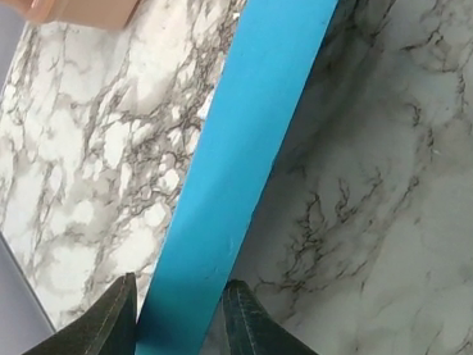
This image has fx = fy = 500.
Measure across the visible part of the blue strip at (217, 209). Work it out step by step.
True size ≈ 1.9 cm
Edge pixels: (181, 196), (249, 222)
Size in the image = √((249 - 181)² + (222 - 196)²) = 73 px
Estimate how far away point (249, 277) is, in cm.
47.0
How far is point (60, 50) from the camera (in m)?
0.639
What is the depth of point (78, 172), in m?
0.628
